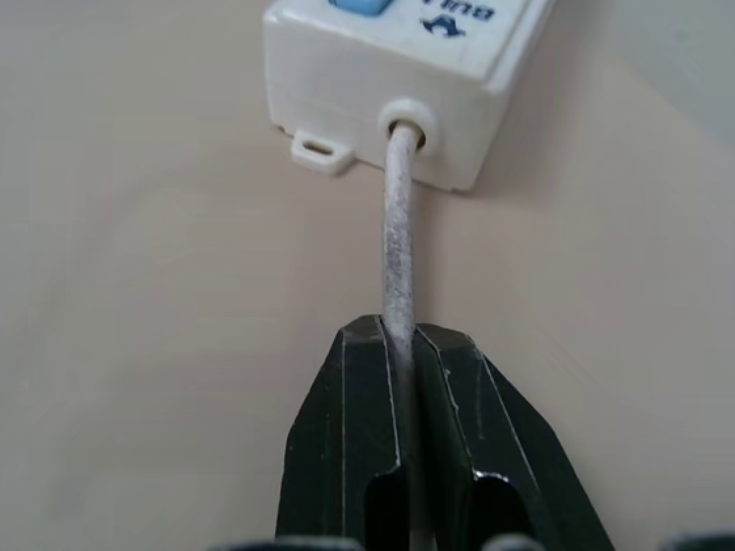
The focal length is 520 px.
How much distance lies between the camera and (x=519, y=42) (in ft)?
0.431

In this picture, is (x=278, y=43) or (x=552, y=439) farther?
(x=278, y=43)

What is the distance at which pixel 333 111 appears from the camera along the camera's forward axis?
13.6 cm

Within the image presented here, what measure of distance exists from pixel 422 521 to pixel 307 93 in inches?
4.17

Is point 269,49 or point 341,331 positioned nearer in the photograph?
point 341,331

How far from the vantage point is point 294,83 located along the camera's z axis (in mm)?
133

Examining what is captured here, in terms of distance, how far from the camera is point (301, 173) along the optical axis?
0.493ft

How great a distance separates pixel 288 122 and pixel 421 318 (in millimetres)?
67

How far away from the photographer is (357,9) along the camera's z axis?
0.124m

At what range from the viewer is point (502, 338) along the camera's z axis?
126 mm

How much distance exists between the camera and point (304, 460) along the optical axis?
6.2cm

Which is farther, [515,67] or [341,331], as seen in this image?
[515,67]

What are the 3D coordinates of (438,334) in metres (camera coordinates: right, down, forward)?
(0.011, 0.010, 0.084)

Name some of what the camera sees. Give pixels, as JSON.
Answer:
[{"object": "thin white cord", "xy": [397, 220]}]

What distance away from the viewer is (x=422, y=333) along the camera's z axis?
0.281 ft

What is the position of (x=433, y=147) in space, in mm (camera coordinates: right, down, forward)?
(17, -32, 132)

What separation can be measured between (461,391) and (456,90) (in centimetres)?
7.9
